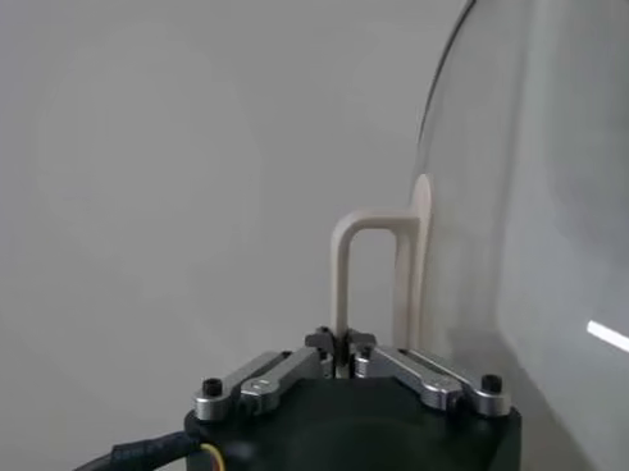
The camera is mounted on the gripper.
From the look of it, the point at (x=524, y=286) is 499 millimeters from the camera.
Looking through the camera, the point at (x=546, y=387) is about 437 millimeters away.
The depth at the point at (x=345, y=87) is 555 millimeters.
The distance of the point at (x=345, y=87) from the point at (x=546, y=387) is about 425 millimeters.
Measured from the camera, the point at (x=504, y=140) is 554 millimeters away.
The point at (x=32, y=120) lies at roughly 602 millimeters from the camera.
From where the picture was taken, the point at (x=492, y=242) is about 588 millimeters away.
The distance between the lens and the point at (x=497, y=261) is 587 millimeters.
